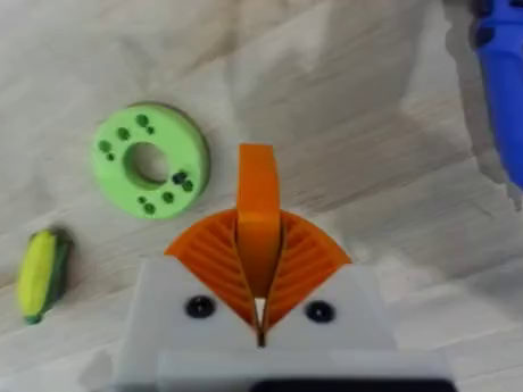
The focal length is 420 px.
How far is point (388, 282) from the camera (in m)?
0.336
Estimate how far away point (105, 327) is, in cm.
40.1
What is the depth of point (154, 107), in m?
0.304
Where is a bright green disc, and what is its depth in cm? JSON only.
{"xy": [148, 124], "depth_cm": 30.9}
